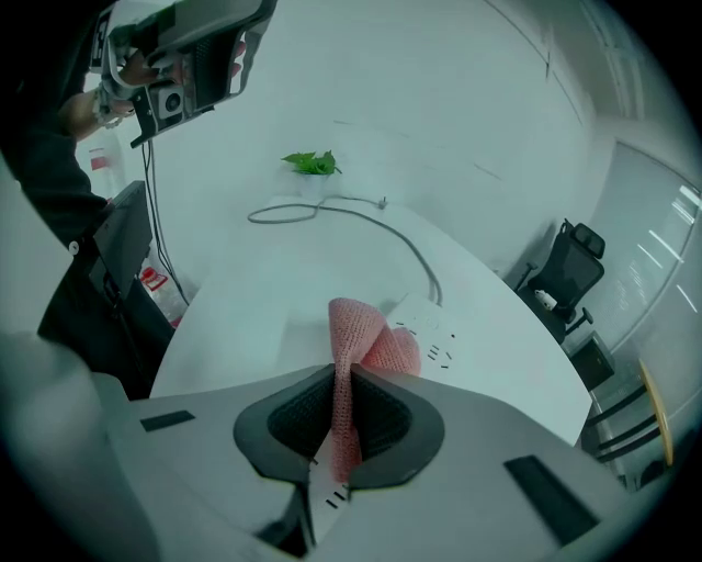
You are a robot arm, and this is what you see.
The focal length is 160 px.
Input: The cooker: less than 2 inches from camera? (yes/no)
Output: I can't tell, because I don't see any cooker.
Input: Is a pink cloth in the frame? (yes/no)
Output: yes
